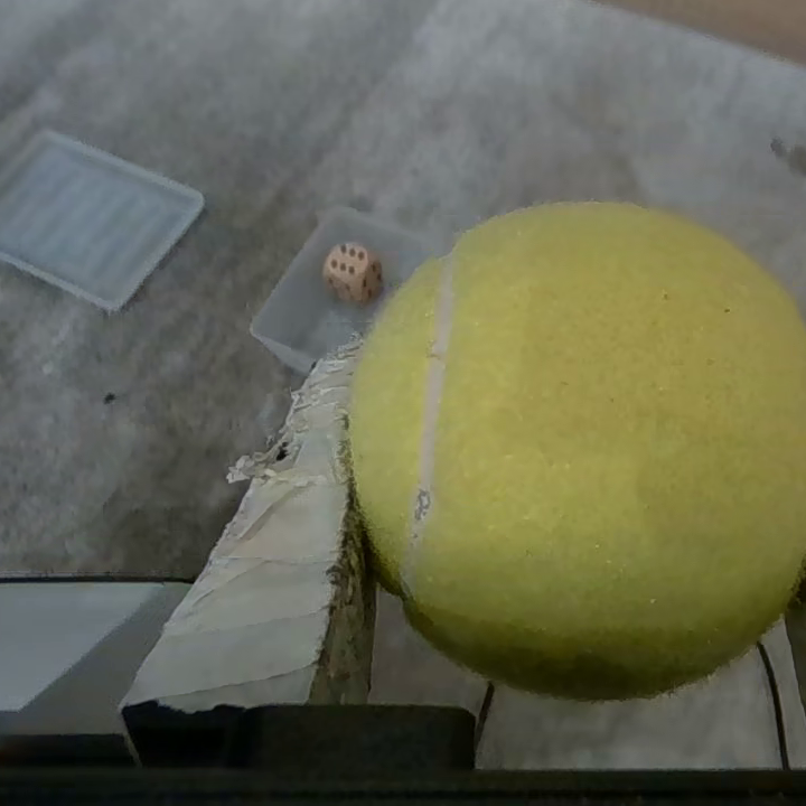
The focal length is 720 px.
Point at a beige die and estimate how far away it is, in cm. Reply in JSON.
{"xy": [352, 272], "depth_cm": 78.0}
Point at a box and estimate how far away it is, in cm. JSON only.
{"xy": [290, 320], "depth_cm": 81.6}
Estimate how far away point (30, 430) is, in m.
0.778
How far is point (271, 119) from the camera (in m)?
0.947
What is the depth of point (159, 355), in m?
0.808
